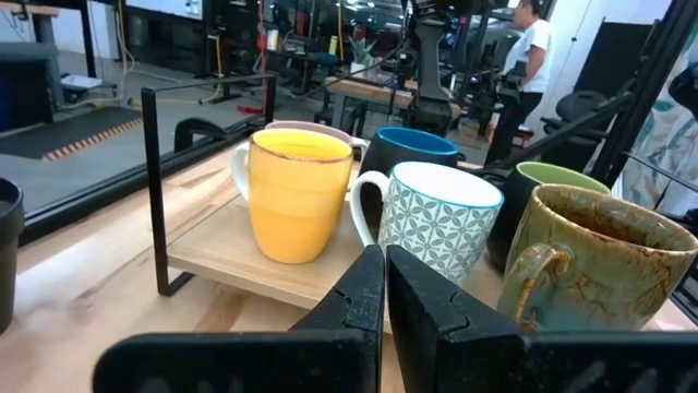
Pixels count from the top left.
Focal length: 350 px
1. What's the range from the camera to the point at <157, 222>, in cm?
It's roughly 28.1 cm from the lens.
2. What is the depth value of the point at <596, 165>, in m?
0.708 m, roughly.
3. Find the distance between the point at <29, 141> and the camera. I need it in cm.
Looks like 253.1 cm.
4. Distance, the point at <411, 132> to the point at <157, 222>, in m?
My estimate is 0.274 m.
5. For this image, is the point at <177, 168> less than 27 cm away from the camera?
no
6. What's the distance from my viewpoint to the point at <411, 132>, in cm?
Depth: 40.7 cm.
